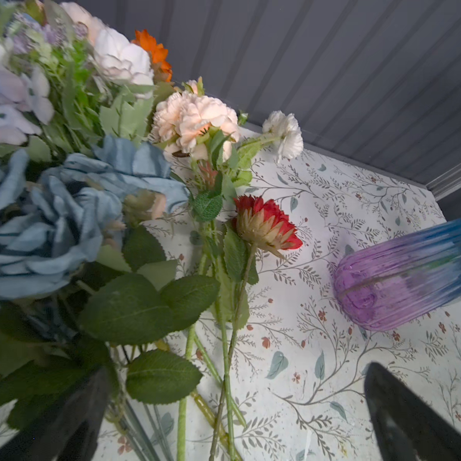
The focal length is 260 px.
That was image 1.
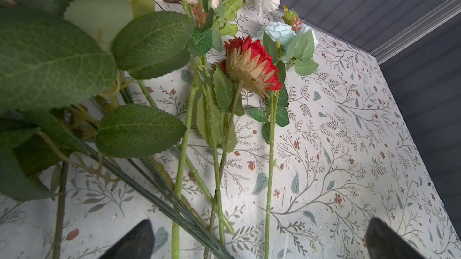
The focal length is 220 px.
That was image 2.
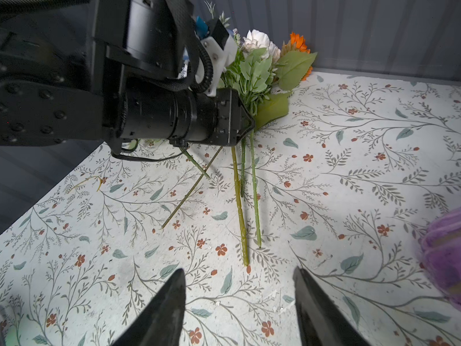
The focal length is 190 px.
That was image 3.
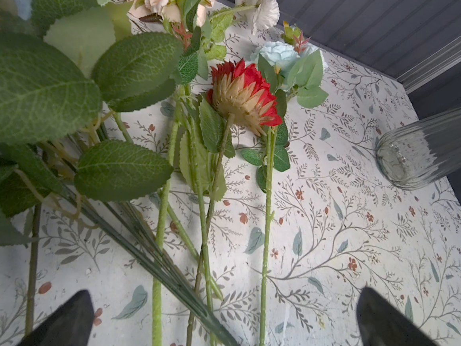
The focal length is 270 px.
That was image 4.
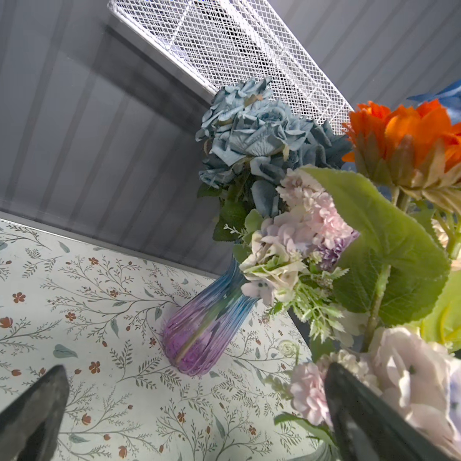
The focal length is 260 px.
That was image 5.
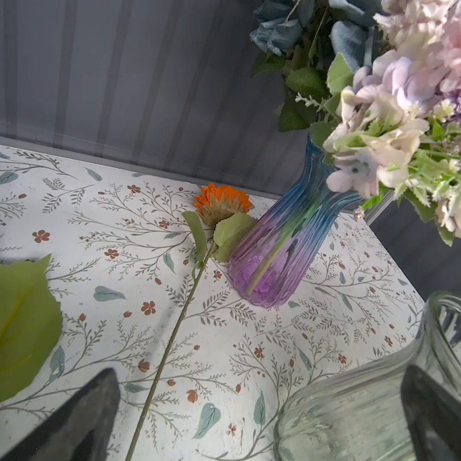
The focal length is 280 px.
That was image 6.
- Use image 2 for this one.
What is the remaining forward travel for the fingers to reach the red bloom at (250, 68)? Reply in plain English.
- The along-axis distance from the fingertips to the red bloom at (250, 68) works out to 21 centimetres.
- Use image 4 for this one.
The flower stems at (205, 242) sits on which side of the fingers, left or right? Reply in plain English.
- With the gripper as reference, the flower stems at (205, 242) sits to the left.
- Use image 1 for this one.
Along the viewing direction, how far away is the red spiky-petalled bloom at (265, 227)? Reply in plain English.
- The red spiky-petalled bloom at (265, 227) lies at roughly 29 centimetres from the camera.
